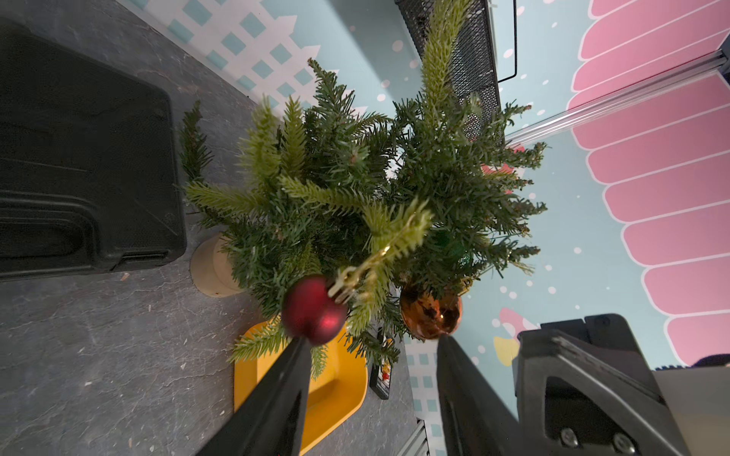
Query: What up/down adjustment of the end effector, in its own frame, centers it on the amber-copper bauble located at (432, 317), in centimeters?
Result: 5.1 cm down
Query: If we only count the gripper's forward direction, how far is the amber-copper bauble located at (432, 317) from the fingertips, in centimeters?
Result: Approx. 7.0 cm
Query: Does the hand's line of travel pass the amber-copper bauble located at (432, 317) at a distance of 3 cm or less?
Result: No
